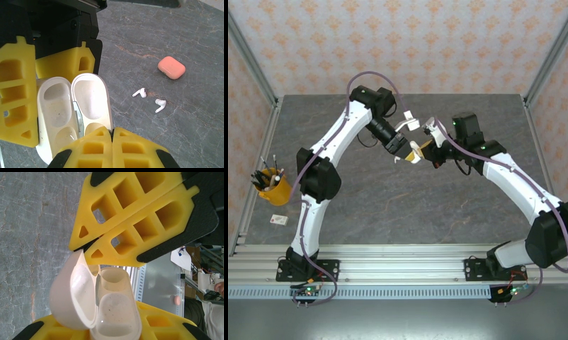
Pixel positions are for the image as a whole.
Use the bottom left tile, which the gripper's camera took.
### Between the white charging case at (117,312) and the point at (184,290), which is nearer the lens?
the white charging case at (117,312)

### If I drew a straight line from the point at (79,234) to the white charging case at (117,312), how long would it be in mm?
43 mm

### what is distance of the point at (209,329) to the camera
(in mm)
895 mm

### What distance separates the point at (160,280) from the camera in mm?
618 mm

### Am I right that the point at (160,310) is closer to the camera than the point at (39,282), or not? (yes/no)
yes

### need distance the point at (184,290) to the point at (209,329)
(in mm)
343 mm

